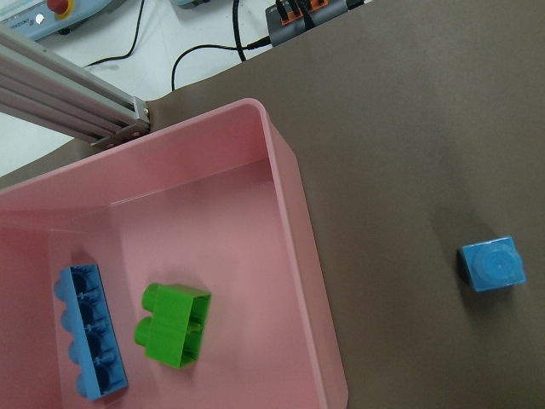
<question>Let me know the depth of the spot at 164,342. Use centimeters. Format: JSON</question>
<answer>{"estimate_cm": 34.5}</answer>
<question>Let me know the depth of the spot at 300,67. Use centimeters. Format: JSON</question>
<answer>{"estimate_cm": 37.0}</answer>
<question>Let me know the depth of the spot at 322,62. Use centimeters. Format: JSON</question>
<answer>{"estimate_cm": 36.3}</answer>
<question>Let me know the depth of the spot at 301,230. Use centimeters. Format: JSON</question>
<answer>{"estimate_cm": 28.8}</answer>
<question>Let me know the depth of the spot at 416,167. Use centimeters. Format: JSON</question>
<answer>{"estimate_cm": 32.2}</answer>
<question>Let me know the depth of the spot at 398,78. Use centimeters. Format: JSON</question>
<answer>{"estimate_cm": 33.7}</answer>
